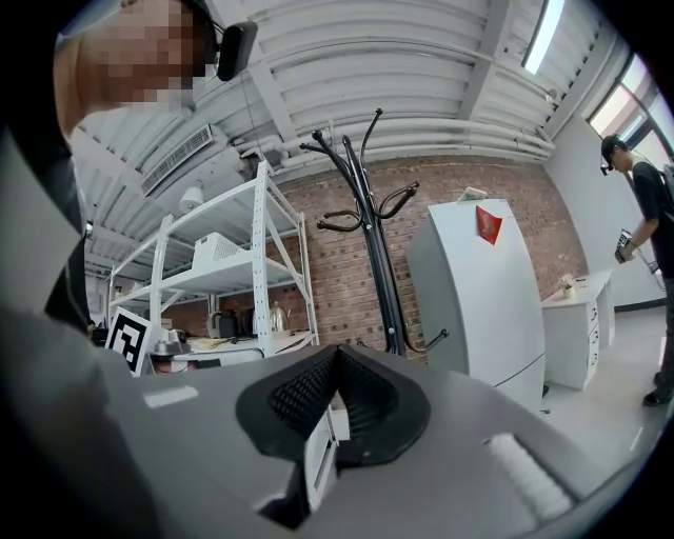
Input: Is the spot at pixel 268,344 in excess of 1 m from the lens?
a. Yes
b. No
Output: b.
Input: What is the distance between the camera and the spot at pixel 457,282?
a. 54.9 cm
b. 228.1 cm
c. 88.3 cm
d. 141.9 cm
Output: a.
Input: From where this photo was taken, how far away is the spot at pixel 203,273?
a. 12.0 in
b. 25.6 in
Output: b.
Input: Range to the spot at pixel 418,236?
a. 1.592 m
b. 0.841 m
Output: b.
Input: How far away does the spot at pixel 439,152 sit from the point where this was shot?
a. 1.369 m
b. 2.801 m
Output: a.
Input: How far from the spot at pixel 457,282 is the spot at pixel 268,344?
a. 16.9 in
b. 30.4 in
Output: b.
